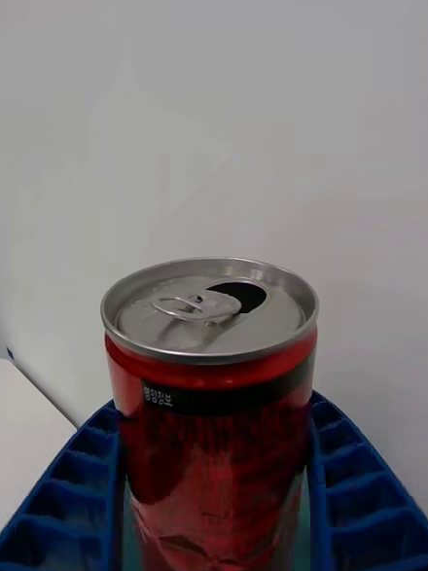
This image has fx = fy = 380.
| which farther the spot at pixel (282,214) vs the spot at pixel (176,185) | the spot at pixel (176,185) |
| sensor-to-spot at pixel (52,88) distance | 30.9 centimeters |
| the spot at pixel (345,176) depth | 17.6 centimeters |
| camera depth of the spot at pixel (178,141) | 23.2 centimeters |
